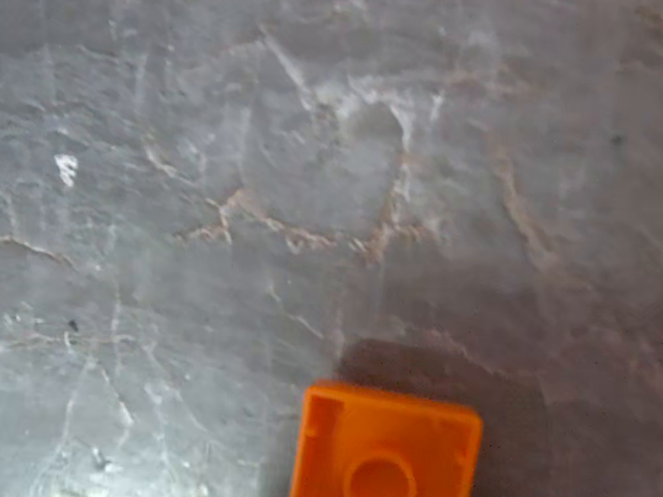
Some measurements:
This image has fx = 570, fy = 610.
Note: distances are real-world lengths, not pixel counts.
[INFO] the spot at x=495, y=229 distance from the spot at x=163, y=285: 0.067 metres
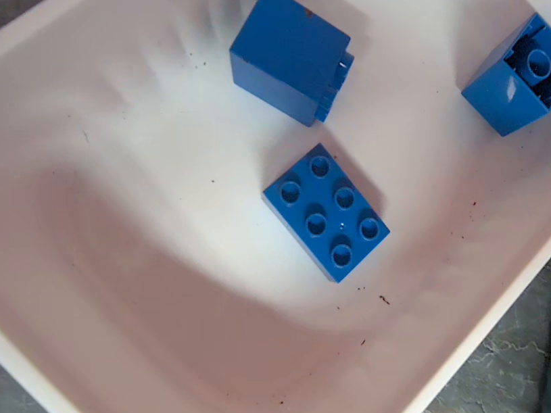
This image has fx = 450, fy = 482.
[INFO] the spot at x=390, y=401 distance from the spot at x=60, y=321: 0.110 metres
